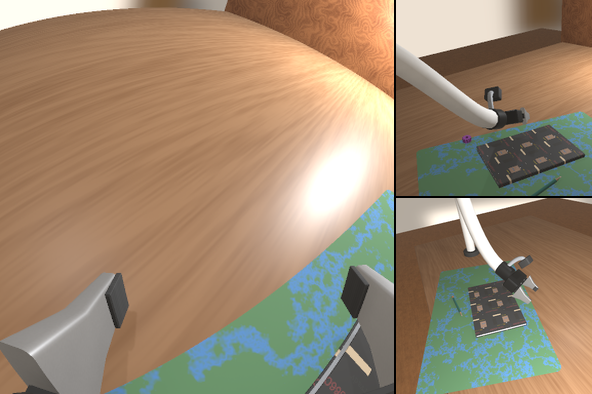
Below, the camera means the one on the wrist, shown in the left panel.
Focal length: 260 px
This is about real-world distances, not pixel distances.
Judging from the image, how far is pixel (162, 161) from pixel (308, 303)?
approximately 131 millimeters
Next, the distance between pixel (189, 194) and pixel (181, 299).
approximately 68 millimeters
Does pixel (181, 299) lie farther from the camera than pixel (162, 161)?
no
